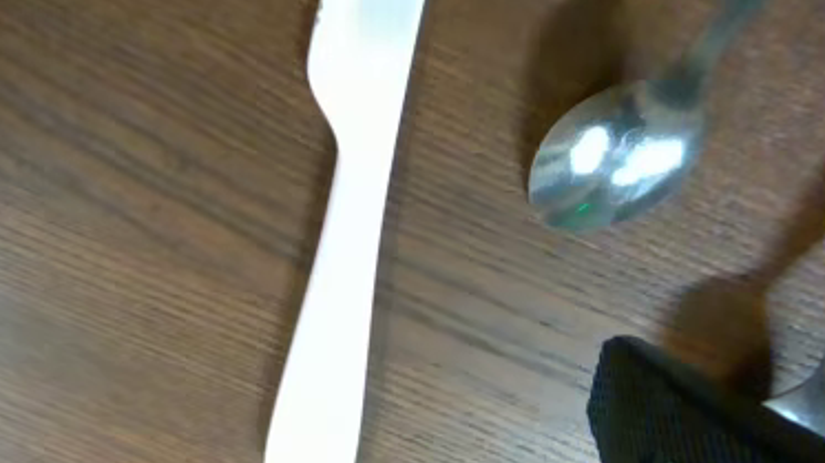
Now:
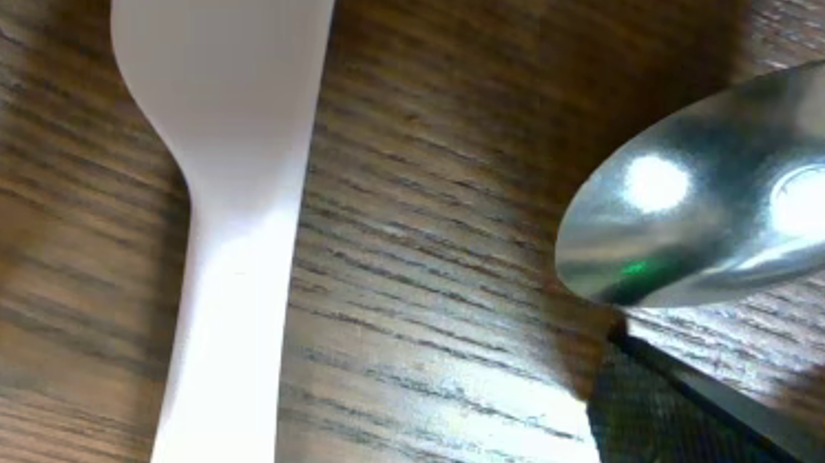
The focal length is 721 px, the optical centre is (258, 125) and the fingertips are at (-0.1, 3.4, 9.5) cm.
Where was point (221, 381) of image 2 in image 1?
[342, 269]
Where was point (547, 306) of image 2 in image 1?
[527, 232]
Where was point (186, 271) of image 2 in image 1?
[329, 200]
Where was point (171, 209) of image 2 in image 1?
[323, 162]
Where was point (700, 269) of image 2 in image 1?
[607, 208]
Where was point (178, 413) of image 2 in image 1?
[315, 292]
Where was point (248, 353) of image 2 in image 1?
[359, 251]
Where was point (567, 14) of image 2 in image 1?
[527, 66]
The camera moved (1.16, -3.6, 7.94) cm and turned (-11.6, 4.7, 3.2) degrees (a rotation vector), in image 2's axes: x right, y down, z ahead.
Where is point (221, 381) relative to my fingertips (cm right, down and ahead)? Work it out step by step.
Same point in image 1: (342, 269)
Lens distortion: small
Without the rotation = (342, 269) rotated by (11.6, -4.7, -3.2) degrees = (285, 118)
Disparity in y = 118 - 381 = -263 px
Pixels from centre = 118 - 125 = -7 px
Depth = (focal length · move down - pixels from centre · move ahead) / disparity = (721 · (-3.6) - (-7) · 7.94) / (-263) = (-2595.6 - (-55.58)) / (-263) = -2540.02 / (-263) = 9.7 cm
Right of the camera = (x - centre x) · depth / focal length = (221 - 258) · 9.7 / 721 = -0.5 cm
Down from the camera = (y - centre y) · depth / focal length = (381 - 125) · 9.7 / 721 = 3.4 cm
From the fingertips = (right, down, depth) - fingertips = (-0.5, 3.4, 9.7) - (-0.1, 3.4, 9.5) = (-0.4, 0.0, 0.2) cm
If I closed now, would that point be between the fingertips? yes
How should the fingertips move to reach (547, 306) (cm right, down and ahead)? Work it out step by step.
Same point in image 1: (527, 232)
Lens distortion: small
Without the rotation = (527, 232) rotated by (11.6, -4.7, -3.2) degrees = (461, 71)
Disparity in y = 71 - 306 = -235 px
Pixels from centre = 71 - 125 = -54 px
Depth = (focal length · move down - pixels from centre · move ahead) / disparity = (721 · (-3.6) - (-54) · 7.94) / (-235) = (-2595.6 - (-428.76)) / (-235) = -2166.84 / (-235) = 9.2 cm
Right of the camera = (x - centre x) · depth / focal length = (547 - 258) · 9.2 / 721 = 3.7 cm
Down from the camera = (y - centre y) · depth / focal length = (306 - 125) · 9.2 / 721 = 2.3 cm
From the fingertips = (right, down, depth) - fingertips = (3.7, 2.3, 9.2) - (-0.1, 3.4, 9.5) = (3.8, -1.1, -0.3) cm
If I closed now, would that point be between the fingertips? maybe
